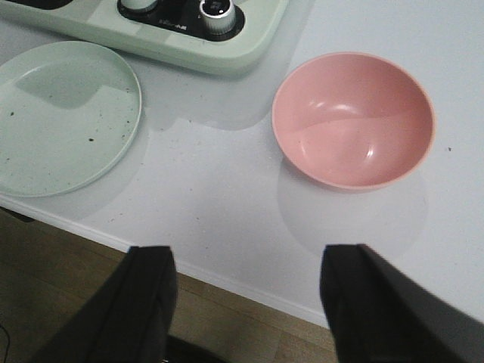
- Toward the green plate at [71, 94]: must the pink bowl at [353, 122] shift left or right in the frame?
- left
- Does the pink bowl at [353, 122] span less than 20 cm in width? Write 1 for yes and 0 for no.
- 1
